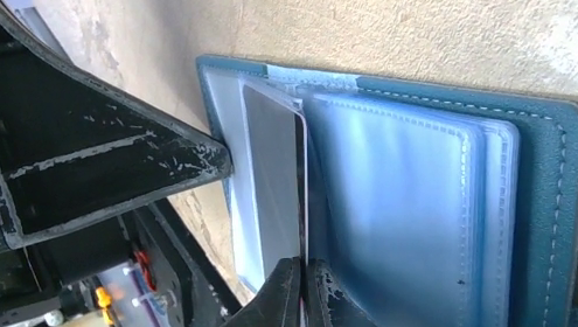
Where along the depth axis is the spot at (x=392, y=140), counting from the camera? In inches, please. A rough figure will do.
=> Looks like 4 inches.
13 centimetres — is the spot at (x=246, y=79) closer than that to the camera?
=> Nope.
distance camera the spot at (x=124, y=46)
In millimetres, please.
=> Around 296 millimetres.
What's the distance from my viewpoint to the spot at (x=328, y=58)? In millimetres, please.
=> Close to 138 millimetres.
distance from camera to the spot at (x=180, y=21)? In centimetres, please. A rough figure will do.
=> Somewhere near 22 centimetres.
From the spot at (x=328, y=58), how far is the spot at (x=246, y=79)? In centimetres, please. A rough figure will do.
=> Looks like 4 centimetres.
